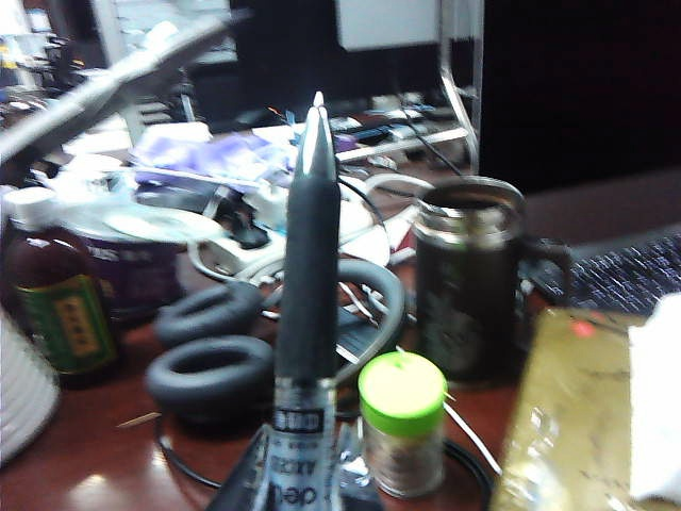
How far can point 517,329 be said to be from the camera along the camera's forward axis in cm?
39.1

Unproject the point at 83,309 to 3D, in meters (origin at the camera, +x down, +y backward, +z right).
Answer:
(0.046, -0.405, -0.219)

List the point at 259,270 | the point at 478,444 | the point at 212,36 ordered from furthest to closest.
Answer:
the point at 259,270 → the point at 212,36 → the point at 478,444

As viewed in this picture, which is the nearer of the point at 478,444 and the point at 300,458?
the point at 300,458

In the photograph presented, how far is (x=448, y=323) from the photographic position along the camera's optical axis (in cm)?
36.7

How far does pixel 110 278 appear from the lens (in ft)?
1.604

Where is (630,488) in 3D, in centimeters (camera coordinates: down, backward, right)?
(9.7, -20.0, 11.7)

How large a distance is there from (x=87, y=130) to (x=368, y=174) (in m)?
0.529

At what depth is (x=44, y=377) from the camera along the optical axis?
403 millimetres

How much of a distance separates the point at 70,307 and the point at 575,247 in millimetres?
446

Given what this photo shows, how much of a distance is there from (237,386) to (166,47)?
358 millimetres

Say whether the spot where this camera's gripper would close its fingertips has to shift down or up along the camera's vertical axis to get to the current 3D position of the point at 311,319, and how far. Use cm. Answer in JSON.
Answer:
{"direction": "up", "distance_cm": 2.5}

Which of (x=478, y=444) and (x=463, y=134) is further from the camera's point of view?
(x=463, y=134)

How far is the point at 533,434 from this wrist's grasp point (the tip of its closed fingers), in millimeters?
176

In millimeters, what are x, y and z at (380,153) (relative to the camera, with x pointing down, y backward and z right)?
(-197, -954, 67)

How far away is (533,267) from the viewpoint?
52.7cm

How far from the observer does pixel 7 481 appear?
34.3cm

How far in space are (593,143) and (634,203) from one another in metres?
0.085

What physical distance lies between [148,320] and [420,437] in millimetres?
358

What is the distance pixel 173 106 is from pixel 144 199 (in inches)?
75.40

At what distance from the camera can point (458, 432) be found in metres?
0.350

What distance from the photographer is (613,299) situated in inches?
18.25

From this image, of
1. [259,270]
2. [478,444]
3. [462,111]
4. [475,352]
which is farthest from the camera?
[462,111]

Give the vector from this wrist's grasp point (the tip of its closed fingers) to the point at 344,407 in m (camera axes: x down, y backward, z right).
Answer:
(0.082, -0.281, 0.007)

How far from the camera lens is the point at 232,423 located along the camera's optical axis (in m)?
0.380

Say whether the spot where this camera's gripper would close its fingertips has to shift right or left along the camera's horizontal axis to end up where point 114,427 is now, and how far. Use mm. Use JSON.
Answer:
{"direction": "left", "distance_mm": 175}

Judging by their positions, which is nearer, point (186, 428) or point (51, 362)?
point (186, 428)
